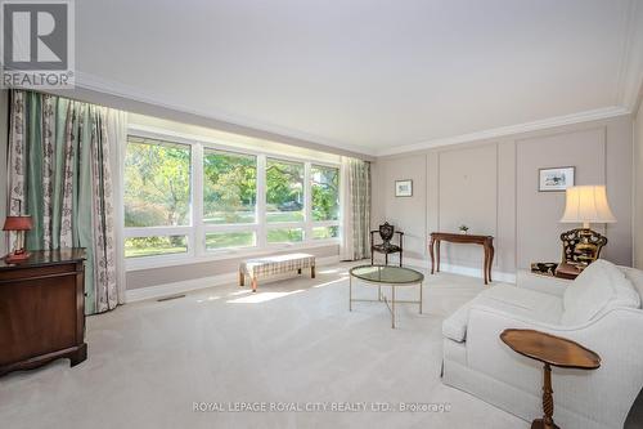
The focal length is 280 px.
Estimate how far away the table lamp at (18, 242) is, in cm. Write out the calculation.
Edges: (16, 215), (16, 263)
True size ~ 35.5 cm
Size in pixels = 263 - 215 = 48 px
Distance from the camera = focal length * true size / size in pixels = 280 * 35.5 / 48 = 207.1 cm
